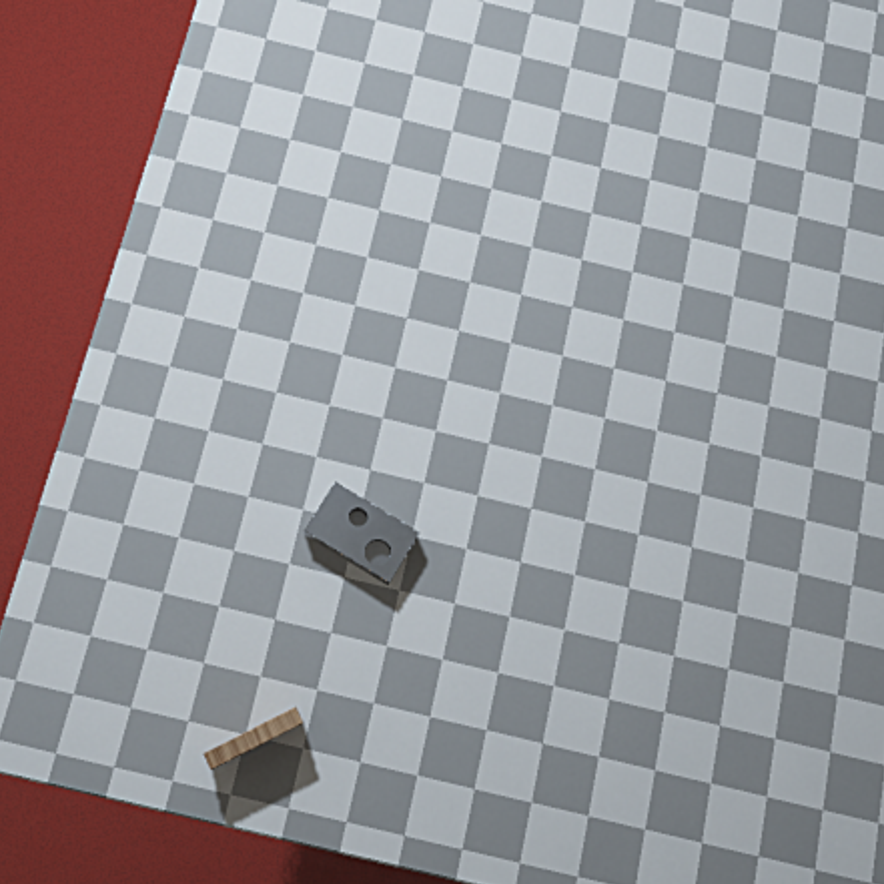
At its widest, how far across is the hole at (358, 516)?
0.015 meters
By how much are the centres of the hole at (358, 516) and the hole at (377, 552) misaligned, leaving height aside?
0.031 meters
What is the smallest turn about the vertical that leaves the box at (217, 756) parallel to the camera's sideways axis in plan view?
27 deg
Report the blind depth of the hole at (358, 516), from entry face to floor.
0.015 meters
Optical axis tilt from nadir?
16 deg
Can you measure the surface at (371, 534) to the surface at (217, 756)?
0.196 meters
